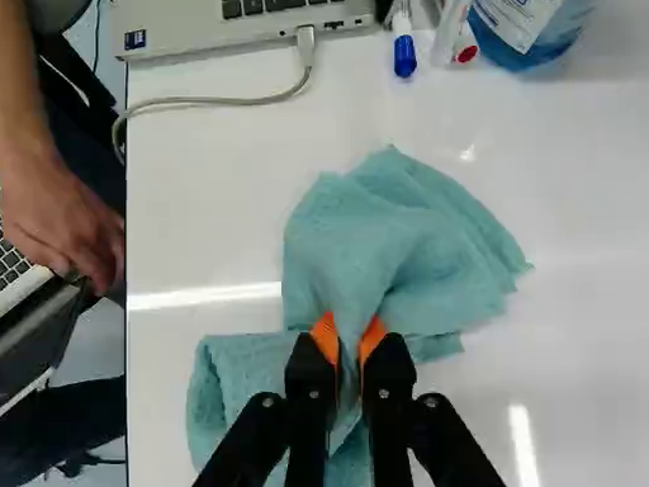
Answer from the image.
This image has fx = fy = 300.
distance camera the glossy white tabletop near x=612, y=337 The camera is 19.0 centimeters from the glossy white tabletop near x=612, y=337.
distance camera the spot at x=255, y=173 The camera is 24.7 centimeters from the spot at x=255, y=173.
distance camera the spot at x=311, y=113 The camera is 25.7 centimeters from the spot at x=311, y=113.
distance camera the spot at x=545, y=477 The camera is 17.1 centimeters from the spot at x=545, y=477.
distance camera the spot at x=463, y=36 The camera is 24.4 centimeters from the spot at x=463, y=36.
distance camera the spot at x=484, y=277 The camera is 19.3 centimeters from the spot at x=484, y=277.
